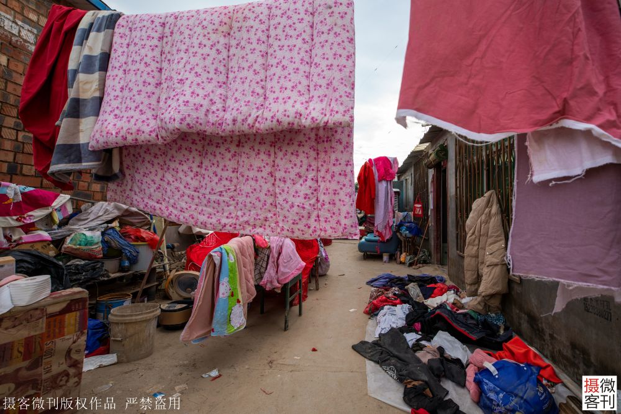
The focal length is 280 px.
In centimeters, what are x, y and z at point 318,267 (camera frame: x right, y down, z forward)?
(19, 150, 697)

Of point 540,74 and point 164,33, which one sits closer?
point 540,74

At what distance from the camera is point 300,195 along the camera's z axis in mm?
1221

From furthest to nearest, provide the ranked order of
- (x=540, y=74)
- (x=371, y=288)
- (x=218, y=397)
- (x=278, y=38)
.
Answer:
(x=371, y=288)
(x=218, y=397)
(x=278, y=38)
(x=540, y=74)

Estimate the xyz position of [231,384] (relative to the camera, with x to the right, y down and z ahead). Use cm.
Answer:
(-77, 173, 273)

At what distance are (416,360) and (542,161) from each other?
9.04 ft

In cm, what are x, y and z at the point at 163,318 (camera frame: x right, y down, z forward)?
(-213, 162, 405)

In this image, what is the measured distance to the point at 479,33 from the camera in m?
0.86

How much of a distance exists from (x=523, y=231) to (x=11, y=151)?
5.02 m

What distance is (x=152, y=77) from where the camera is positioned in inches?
51.4

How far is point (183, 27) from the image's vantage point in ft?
4.22

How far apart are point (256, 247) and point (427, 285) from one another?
3469 millimetres

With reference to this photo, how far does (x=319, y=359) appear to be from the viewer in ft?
10.5

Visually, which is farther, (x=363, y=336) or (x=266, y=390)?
(x=363, y=336)

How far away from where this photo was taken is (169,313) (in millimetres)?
4031

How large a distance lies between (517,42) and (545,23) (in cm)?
7

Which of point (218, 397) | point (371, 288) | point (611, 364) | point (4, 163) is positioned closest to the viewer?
point (611, 364)

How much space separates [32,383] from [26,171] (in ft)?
8.87

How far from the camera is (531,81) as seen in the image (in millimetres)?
793

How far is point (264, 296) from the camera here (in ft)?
17.9

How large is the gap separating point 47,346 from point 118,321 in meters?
0.98

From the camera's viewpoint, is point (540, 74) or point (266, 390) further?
point (266, 390)

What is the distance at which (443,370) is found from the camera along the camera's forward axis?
2734mm
